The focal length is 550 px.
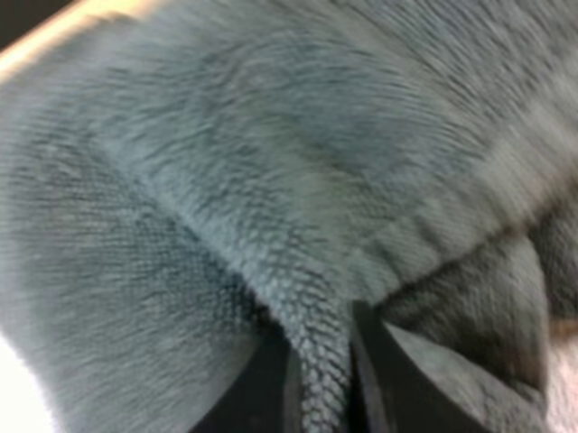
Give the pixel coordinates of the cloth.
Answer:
(272, 198)

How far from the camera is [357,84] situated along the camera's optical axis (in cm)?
15.2

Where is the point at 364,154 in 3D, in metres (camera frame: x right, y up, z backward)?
(0.019, 0.020, -0.153)

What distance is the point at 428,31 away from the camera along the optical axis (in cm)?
16.2

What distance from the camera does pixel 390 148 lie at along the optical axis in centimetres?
15.3

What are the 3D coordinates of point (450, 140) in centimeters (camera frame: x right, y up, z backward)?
(4.4, 2.4, -15.6)

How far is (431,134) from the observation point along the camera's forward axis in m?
0.16

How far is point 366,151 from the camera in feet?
0.50

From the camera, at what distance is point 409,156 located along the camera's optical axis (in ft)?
0.51

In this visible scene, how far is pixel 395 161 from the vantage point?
15.3 cm

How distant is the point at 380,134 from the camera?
15.3 cm
